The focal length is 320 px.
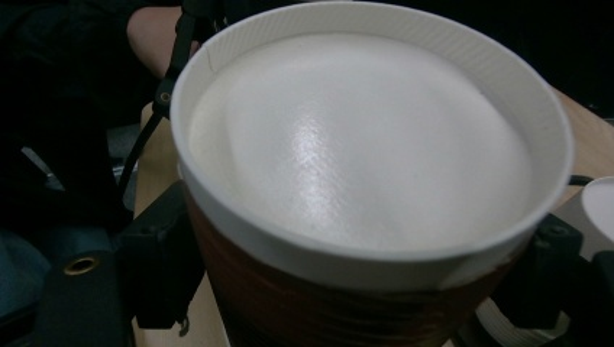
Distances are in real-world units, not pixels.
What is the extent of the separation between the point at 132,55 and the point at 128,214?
0.640 feet

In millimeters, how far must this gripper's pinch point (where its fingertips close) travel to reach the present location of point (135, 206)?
325

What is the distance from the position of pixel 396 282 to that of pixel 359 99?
2.05 inches

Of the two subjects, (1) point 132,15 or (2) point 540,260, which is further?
(1) point 132,15

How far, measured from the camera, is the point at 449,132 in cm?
8.0

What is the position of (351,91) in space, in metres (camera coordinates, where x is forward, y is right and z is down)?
(0.086, 0.012, -0.022)

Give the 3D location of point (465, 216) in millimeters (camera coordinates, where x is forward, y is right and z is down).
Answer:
(68, 35, 9)

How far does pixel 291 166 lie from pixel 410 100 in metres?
0.039

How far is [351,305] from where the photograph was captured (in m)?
0.052

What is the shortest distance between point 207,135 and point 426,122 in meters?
0.055

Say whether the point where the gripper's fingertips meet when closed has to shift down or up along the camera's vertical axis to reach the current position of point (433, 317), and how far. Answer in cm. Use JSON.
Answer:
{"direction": "down", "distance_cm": 2.0}

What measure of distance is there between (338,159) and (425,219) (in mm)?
23

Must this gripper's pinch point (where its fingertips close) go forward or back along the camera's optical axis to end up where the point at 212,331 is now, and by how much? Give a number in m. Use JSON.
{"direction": "forward", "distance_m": 0.155}

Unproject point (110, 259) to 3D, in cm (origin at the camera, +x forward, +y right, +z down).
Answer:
(6.2, -3.9, 1.7)

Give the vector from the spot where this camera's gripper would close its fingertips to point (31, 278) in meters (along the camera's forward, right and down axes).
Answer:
(0.140, -0.231, 0.078)

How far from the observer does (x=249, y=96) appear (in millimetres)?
82

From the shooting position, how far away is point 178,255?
0.236 feet

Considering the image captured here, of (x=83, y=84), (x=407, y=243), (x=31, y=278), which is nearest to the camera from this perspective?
(x=407, y=243)

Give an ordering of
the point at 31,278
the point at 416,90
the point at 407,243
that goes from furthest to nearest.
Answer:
the point at 31,278, the point at 416,90, the point at 407,243

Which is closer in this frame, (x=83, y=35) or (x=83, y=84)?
(x=83, y=35)

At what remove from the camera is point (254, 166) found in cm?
7.2

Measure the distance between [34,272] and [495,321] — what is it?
1.207 ft

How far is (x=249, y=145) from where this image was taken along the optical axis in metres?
0.075

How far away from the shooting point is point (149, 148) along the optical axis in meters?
0.424

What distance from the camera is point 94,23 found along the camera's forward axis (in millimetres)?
267

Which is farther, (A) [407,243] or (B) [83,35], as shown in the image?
(B) [83,35]

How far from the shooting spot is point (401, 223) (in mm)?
67
